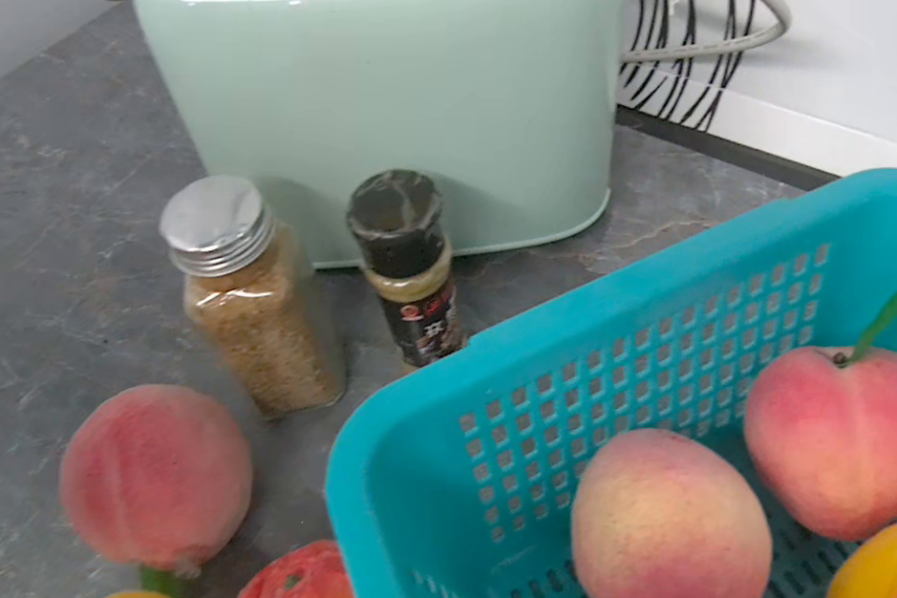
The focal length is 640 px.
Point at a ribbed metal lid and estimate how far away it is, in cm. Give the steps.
Location: (217, 224)
Edge pixels: (169, 249), (263, 202)
Size in the image = √((263 - 169)² + (249 - 202)²) = 105 px
Real size ≈ 4.0 cm
Depth = focal length · real size / size in the image = 640 · 4.0 / 105 = 24.4 cm
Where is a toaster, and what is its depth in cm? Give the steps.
Location: (434, 57)
Edge pixels: (153, 58), (616, 88)
Size in the image = √((616 - 153)² + (88 - 58)²) = 464 px
Real size ≈ 21.7 cm
Depth = focal length · real size / size in the image = 640 · 21.7 / 464 = 29.9 cm
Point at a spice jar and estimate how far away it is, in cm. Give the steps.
Location: (255, 304)
Edge pixels: (201, 180), (300, 409)
Size in the image = √((300 - 201)² + (409 - 180)²) = 249 px
Real size ≈ 11.5 cm
Depth = focal length · real size / size in the image = 640 · 11.5 / 249 = 29.6 cm
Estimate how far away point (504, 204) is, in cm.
34.4
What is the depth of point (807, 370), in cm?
25.3
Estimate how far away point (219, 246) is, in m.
0.252
